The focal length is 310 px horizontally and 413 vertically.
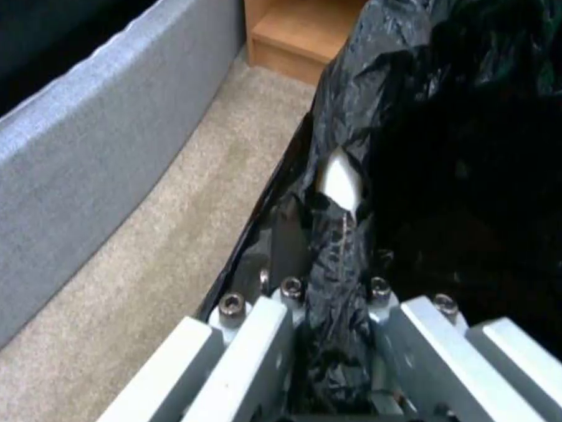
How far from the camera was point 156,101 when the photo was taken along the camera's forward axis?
497 mm

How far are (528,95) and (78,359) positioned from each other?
0.502 metres

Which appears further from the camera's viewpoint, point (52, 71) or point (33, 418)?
point (52, 71)

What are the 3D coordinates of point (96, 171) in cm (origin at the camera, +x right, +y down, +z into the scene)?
(-26.0, -4.2, 43.3)

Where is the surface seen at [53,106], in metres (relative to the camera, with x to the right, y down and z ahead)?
(-0.280, -0.096, 0.377)

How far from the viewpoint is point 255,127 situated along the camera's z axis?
2.063 ft

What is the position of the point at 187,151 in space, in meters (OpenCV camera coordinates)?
(-0.180, -0.087, 0.592)

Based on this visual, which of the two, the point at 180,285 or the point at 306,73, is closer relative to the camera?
the point at 180,285

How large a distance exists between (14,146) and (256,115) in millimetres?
402

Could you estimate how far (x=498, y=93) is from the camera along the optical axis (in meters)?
0.180

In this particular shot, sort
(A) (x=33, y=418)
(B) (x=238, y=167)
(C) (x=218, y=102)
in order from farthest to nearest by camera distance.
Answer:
(C) (x=218, y=102) > (B) (x=238, y=167) > (A) (x=33, y=418)

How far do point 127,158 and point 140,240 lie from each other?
9.9cm

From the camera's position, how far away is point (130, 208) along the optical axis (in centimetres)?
50.6

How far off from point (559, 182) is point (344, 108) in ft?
0.538

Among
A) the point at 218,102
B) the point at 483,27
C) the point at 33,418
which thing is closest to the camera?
the point at 483,27

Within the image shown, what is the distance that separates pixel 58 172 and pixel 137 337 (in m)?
0.188

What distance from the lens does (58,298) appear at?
17.01 inches

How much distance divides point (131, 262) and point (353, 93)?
44.6 centimetres

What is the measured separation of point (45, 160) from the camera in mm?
372

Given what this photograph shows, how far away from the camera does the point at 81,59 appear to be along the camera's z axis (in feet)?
1.411

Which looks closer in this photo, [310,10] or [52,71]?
[52,71]

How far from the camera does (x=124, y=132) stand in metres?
0.457

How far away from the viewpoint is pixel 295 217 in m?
0.119
